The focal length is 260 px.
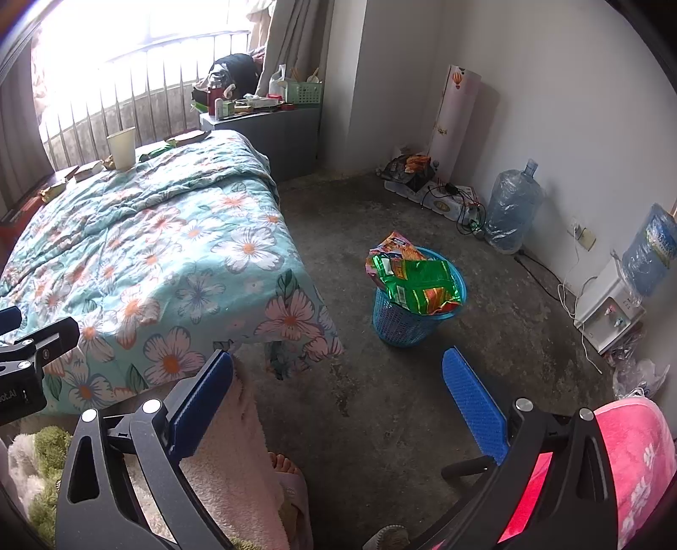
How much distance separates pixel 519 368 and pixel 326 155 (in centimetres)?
147.9

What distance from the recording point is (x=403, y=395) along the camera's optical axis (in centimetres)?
65.5

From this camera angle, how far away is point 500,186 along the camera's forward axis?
1.04 m

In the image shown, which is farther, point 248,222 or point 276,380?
point 276,380

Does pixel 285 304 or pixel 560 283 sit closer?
pixel 285 304

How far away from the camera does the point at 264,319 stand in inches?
9.41

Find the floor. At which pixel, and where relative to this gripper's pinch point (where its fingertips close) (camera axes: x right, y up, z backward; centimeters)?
(381,401), offset (12.1, -29.2, -51.2)

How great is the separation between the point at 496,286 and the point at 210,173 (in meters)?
1.10

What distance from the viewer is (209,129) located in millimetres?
988

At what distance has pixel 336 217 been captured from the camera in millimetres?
1166

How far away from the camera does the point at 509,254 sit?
1151mm

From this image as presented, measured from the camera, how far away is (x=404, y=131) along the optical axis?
1.43m

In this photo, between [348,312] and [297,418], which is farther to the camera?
[348,312]

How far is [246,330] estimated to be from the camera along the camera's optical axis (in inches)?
9.24

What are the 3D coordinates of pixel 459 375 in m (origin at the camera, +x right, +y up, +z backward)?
(0.050, -0.039, -0.092)

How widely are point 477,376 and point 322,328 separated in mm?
199

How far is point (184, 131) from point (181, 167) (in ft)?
7.11

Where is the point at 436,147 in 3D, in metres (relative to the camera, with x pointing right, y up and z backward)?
(0.560, 0.732, -1.241)
